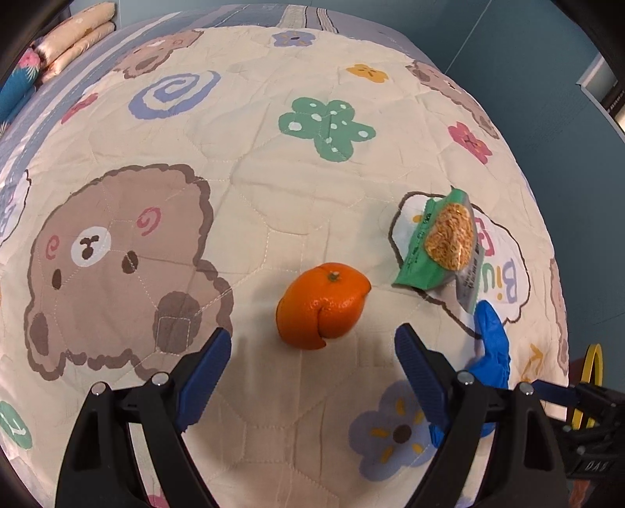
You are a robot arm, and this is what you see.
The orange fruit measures 1.7 inches across.
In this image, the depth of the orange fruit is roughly 5.1 inches.
